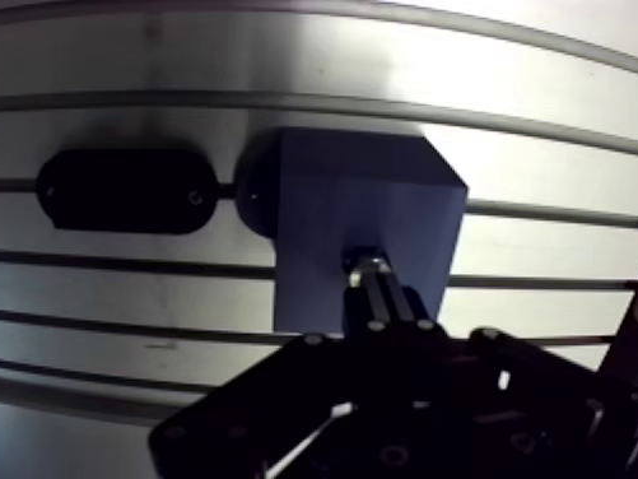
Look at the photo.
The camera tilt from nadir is 29°.
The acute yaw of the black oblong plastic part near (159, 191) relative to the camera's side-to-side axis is 5°.
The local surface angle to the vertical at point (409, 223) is 85°.
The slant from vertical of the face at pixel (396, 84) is 90°.
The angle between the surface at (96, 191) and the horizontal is 10°.
